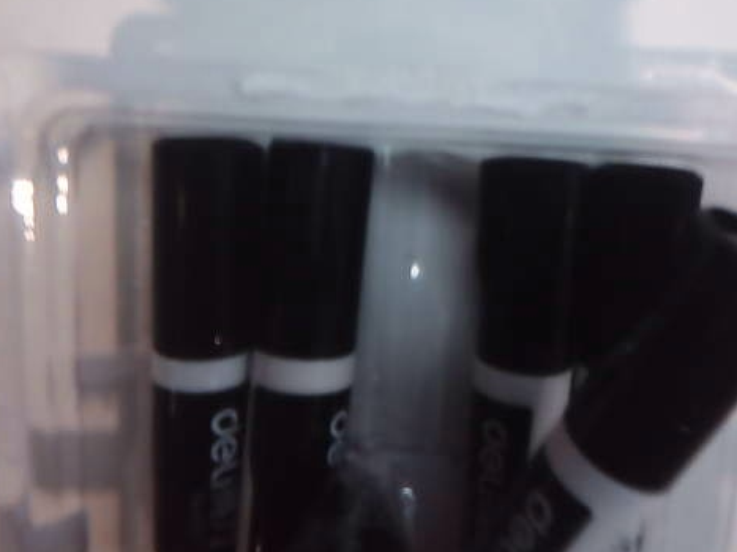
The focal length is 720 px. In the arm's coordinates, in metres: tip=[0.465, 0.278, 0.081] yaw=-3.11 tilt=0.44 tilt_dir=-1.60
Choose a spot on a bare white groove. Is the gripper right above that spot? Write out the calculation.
Bare white groove: at (415, 295)
Spot straight below the gripper: (366, 414)
Error right in the picture ≈ 0.008 m
Error up in the picture ≈ 0.021 m
Picture right, in the arm's axes = (cos(yaw), sin(yaw)) = (cos(-3.11), sin(-3.11)) = (-1.000, -0.032)
Picture up, in the arm's axes = (-sin(yaw), cos(yaw)) = (0.032, -1.000)
Move = error right * picture right + error up * picture up = 0.008 * (-1.000, -0.032) + 0.021 * (0.032, -1.000) = (-0.007, -0.021) m
Target = tip + move = (0.465, 0.278) + (-0.007, -0.021) = (0.458, 0.257) m
Length of the move = sqrt((-0.007)^2 + (-0.021)^2) = 0.022 m
Lined up (within 0.02 m)? 0.022 >= 0.02, so no
